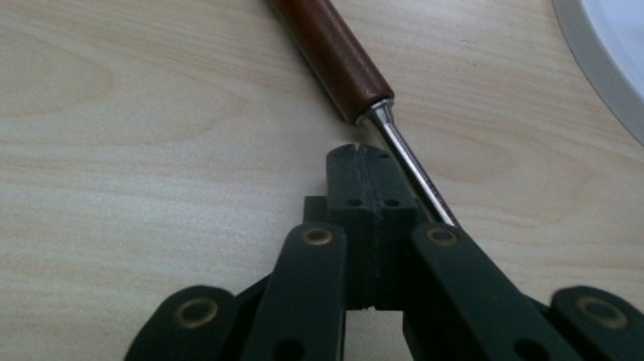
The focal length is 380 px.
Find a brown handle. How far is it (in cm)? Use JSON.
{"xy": [353, 80], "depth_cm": 11.5}
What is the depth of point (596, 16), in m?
0.155
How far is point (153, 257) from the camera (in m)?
0.107
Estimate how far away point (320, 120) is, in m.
0.132
